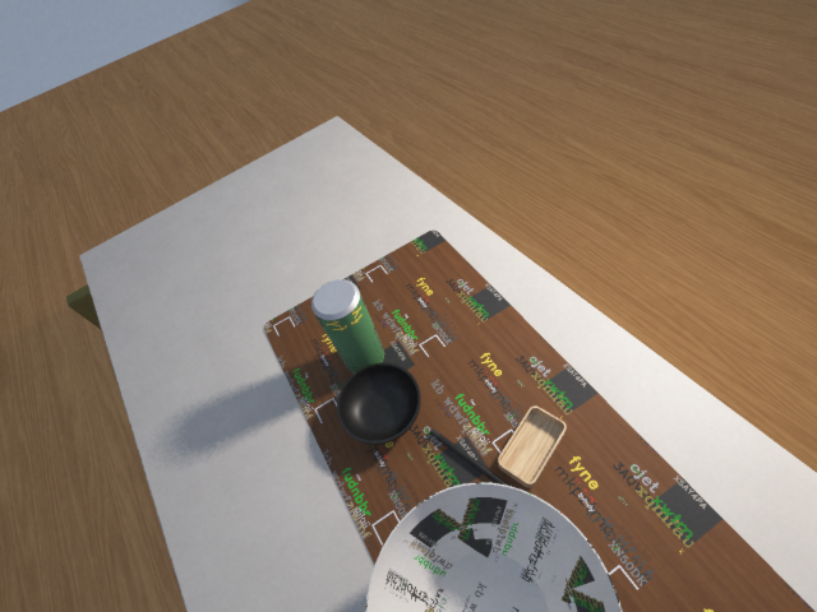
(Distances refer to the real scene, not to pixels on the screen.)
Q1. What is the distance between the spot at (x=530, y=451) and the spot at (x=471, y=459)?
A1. Approximately 6.3 centimeters

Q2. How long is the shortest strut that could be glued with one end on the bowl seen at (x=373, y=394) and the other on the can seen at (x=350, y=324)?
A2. Approximately 0.5 centimeters

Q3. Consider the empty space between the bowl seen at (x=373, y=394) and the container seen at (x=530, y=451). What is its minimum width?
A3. Approximately 9.5 centimeters

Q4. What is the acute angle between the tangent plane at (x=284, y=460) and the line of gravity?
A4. Approximately 90 degrees

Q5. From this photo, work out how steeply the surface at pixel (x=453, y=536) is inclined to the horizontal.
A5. Approximately 52 degrees

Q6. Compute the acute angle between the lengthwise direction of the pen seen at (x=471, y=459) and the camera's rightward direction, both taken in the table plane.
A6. Approximately 40 degrees

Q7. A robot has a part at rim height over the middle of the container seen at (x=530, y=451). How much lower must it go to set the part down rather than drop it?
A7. Approximately 1.4 centimeters

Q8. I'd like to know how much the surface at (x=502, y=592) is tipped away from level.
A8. Approximately 0 degrees

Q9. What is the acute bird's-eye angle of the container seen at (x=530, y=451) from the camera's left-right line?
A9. Approximately 52 degrees

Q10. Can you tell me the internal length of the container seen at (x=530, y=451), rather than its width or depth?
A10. Approximately 7.3 centimeters

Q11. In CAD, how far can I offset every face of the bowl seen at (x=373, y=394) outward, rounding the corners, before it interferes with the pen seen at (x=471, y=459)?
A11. Approximately 2.2 centimeters

